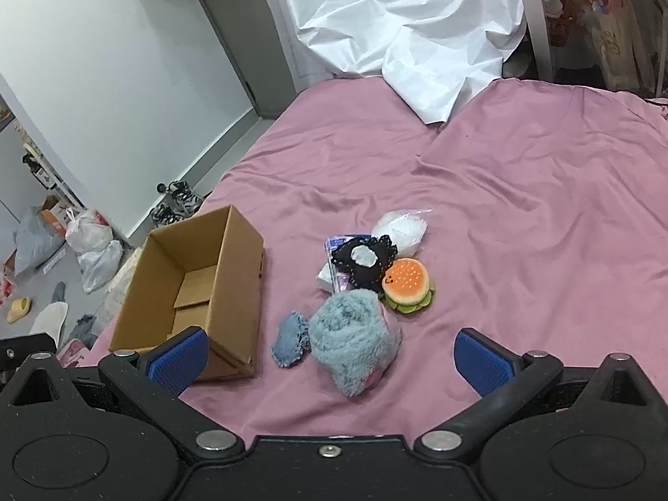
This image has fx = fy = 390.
<question>I'm wondering whether the black stitched toy at pixel (x=360, y=275) is less wide than 3 cm. (yes/no)</question>
<answer>No</answer>
<question>I'm wondering whether the fluffy grey-blue plush at pixel (x=351, y=340) is less wide than 10 cm. (yes/no)</question>
<answer>Yes</answer>
<question>depth from camera for the black stitched toy at pixel (x=360, y=275)</question>
<answer>Around 38.3 cm</answer>
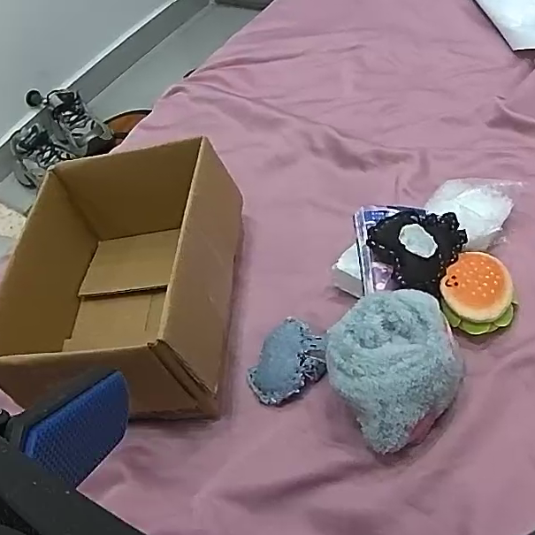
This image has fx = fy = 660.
<question>depth from camera for the cardboard box at pixel (x=120, y=271)</question>
<answer>Around 54.7 cm</answer>
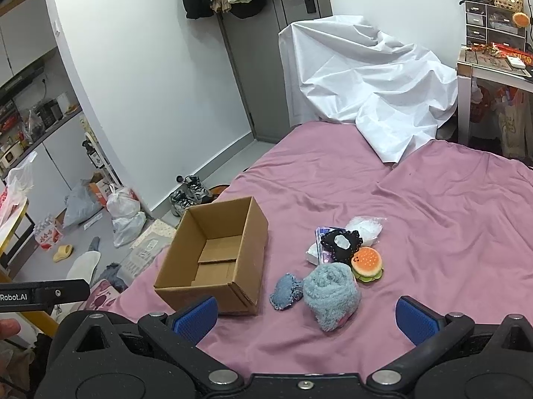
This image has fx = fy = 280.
<question>depth from camera for the fluffy grey-blue plush at pixel (x=332, y=294)</question>
<answer>Around 36.1 cm</answer>
